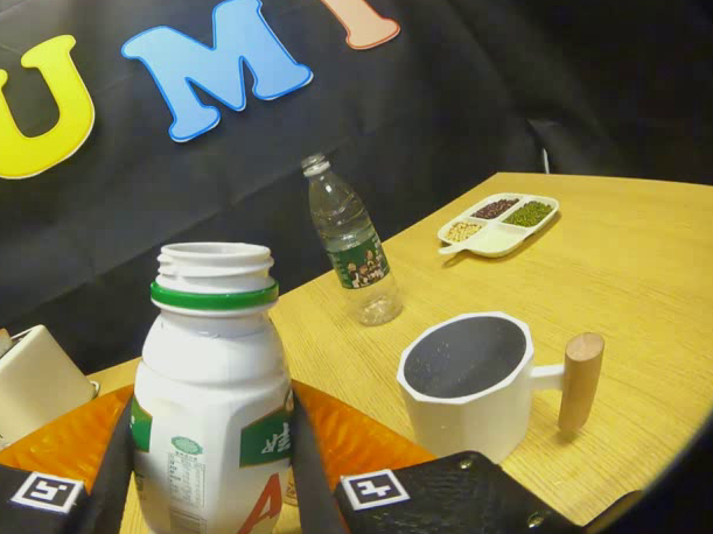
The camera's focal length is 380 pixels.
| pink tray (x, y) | No pink tray visible. |
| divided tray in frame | Yes. |
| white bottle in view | Yes. |
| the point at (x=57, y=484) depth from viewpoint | 5.2 cm. |
